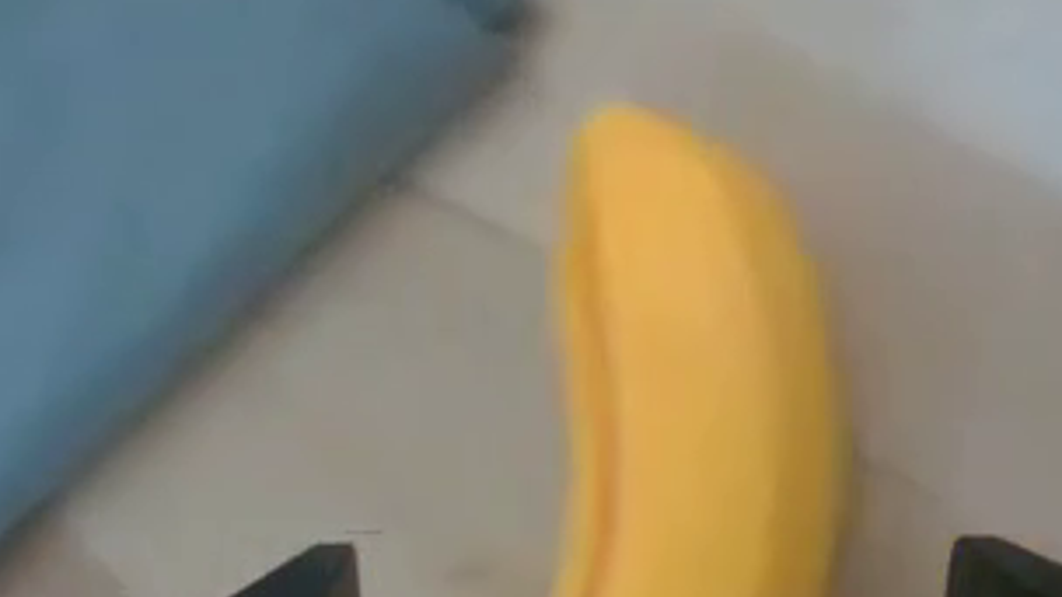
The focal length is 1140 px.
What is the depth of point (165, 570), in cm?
21.0
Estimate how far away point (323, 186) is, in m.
0.184
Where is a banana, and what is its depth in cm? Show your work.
Location: (696, 347)
Edges: (572, 453), (843, 486)
Apparent size = √((843 - 572)² + (486 - 453)²) = 273 px
Real size ≈ 3.4 cm
Depth = focal length · real size / apparent size = 1140 · 3.4 / 273 = 14.2 cm
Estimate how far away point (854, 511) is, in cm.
15.9
